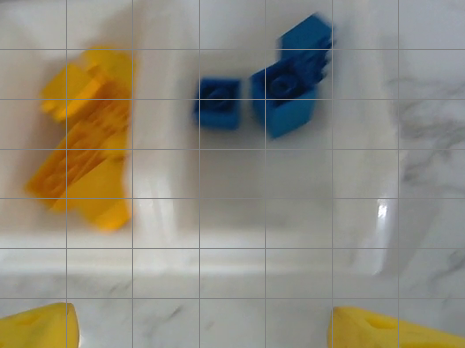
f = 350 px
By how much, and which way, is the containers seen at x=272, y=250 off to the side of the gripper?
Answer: right: 3.7 centimetres
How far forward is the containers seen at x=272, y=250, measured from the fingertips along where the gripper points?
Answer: 8.8 centimetres
